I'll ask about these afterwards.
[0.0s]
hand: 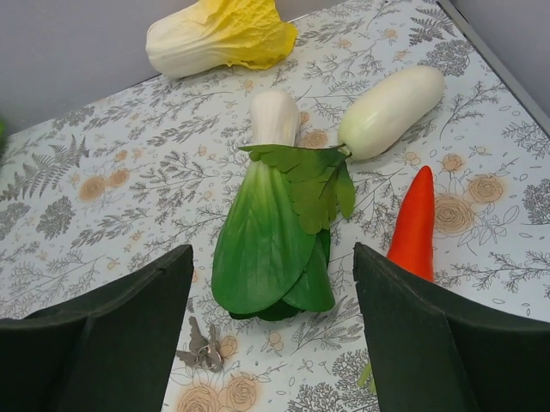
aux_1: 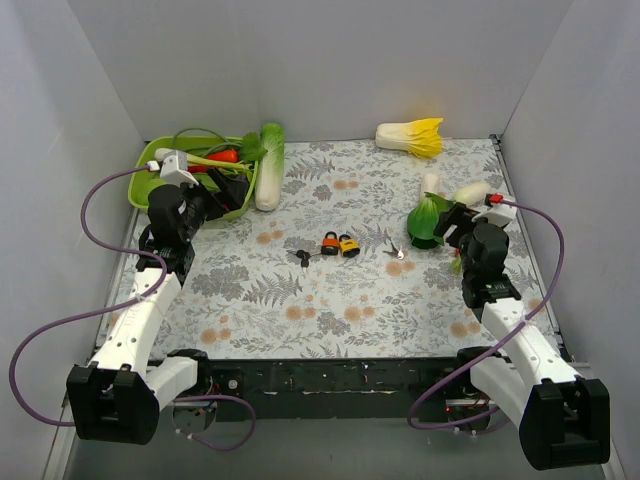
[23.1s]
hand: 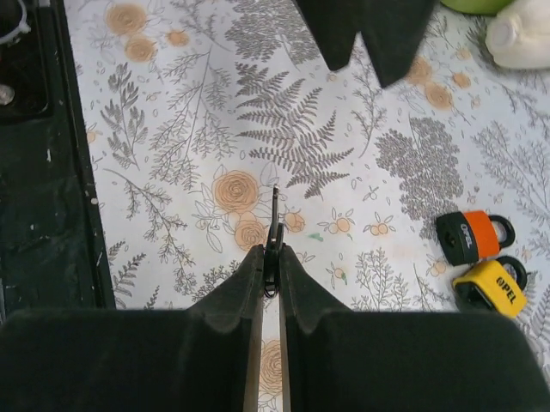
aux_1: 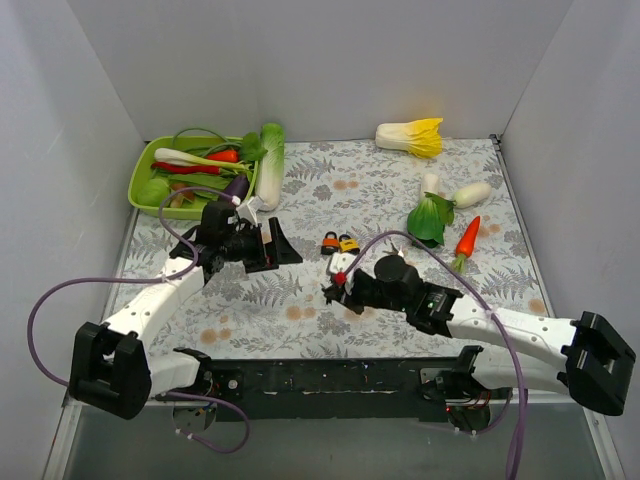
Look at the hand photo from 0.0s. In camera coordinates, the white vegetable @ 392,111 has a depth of 0.309 m.
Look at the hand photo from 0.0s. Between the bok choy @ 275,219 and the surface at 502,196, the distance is 0.204 m.
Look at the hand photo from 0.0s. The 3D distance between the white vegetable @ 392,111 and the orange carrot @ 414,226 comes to 0.110 m.
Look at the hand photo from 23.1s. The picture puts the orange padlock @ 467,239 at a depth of 0.282 m.
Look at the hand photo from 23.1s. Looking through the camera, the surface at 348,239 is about 0.296 m away.
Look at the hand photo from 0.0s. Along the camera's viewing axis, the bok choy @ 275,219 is 0.279 m out.
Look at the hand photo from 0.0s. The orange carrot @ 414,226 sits 0.274 m from the camera.
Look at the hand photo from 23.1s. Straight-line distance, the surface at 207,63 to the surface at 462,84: 0.273 m.
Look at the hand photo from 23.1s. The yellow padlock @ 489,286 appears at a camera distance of 0.267 m.
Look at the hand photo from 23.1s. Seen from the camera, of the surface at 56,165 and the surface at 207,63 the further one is the surface at 207,63.
